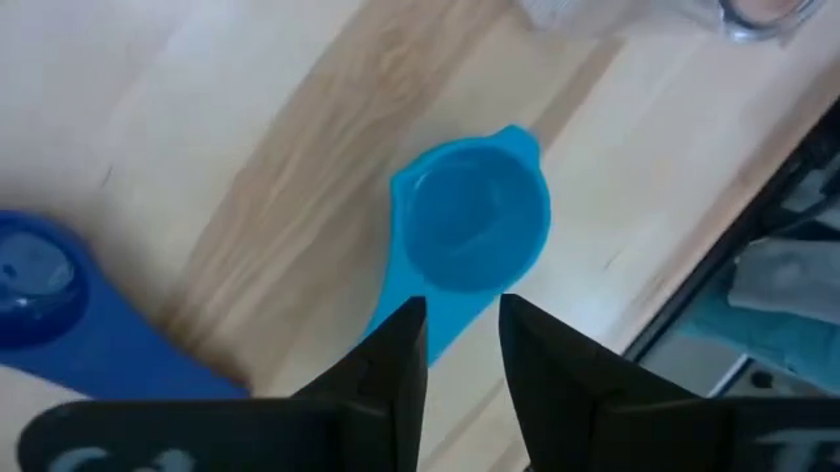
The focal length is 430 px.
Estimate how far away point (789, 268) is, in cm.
25.1
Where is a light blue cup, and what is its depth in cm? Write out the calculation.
Position in the image: (470, 202)
Opposite edges: (445, 346), (481, 138)
Span in pixels = sqrt((481 - 445)**2 + (346 - 138)**2) = 211 px
Physical span ~ 8.5 cm
Distance = focal length * physical span / span in pixels = 430 * 8.5 / 211 = 17.3 cm
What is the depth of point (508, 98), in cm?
19.2
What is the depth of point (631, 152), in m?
0.219
